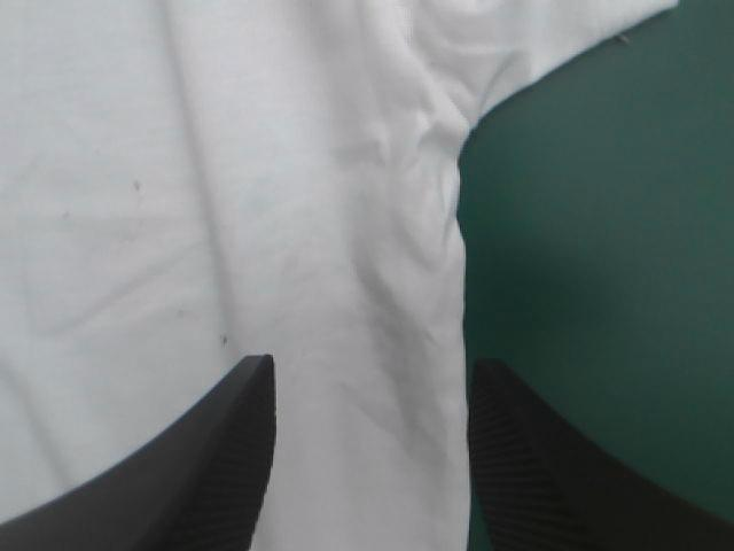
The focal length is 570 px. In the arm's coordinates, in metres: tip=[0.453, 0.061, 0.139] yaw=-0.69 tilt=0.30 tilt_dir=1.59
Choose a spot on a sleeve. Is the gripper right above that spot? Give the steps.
Sleeve: pixel (485, 48)
Going straight down, the gripper lands at: (402, 333)
Error right in the picture ≈ 0.021 m
Error up in the picture ≈ 0.082 m
Picture right, in the arm's axes = (cos(yaw), sin(yaw)) = (cos(-0.69), sin(-0.69)) = (0.771, -0.637)
Picture up, in the arm's axes = (-sin(yaw), cos(yaw)) = (0.637, 0.771)
Move = error right × picture right + error up × picture up = 0.021 × (0.771, -0.637) + 0.082 × (0.637, 0.771) = (0.068, 0.050) m
Target = tip + move = (0.453, 0.061) + (0.068, 0.050) = (0.521, 0.111) m
Distance to move = √(0.068² + 0.050²) = 0.084 m
Lined up (within 0.02 m)? 0.084 ≥ 0.02, so no
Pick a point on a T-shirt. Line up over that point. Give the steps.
T-shirt: pixel (231, 175)
Going straight down, the gripper lands at: (402, 333)
Error right in the picture ≈ -0.054 m
Error up in the picture ≈ 0.046 m
Picture right, in the arm's axes = (cos(yaw), sin(yaw)) = (cos(-0.69), sin(-0.69)) = (0.771, -0.637)
Picture up, in the arm's axes = (-sin(yaw), cos(yaw)) = (0.637, 0.771)
Move = error right × picture right + error up × picture up = -0.054 × (0.771, -0.637) + 0.046 × (0.637, 0.771) = (-0.012, 0.070) m
Target = tip + move = (0.453, 0.061) + (-0.012, 0.070) = (0.441, 0.131) m
Distance to move = √((-0.012)² + 0.070²) = 0.071 m
Lined up before the move (within 0.02 m)? 0.071 ≥ 0.02, so no
